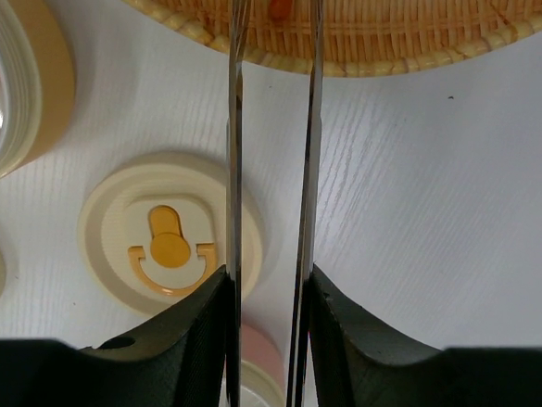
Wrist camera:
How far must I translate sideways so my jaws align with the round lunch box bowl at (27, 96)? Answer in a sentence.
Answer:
The left/right gap between the gripper fingers and the round lunch box bowl at (27, 96) measures 4.2 inches left.
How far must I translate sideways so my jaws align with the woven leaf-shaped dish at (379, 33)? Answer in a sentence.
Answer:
The left/right gap between the gripper fingers and the woven leaf-shaped dish at (379, 33) measures 2.1 inches right.
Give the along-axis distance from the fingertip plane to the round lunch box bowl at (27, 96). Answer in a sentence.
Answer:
The approach depth from the fingertips to the round lunch box bowl at (27, 96) is about 2.5 inches.
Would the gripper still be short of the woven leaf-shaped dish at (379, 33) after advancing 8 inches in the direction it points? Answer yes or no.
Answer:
No.
